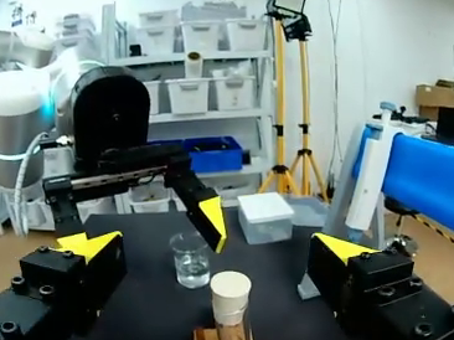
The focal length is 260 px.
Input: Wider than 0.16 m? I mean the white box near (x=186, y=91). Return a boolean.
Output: true
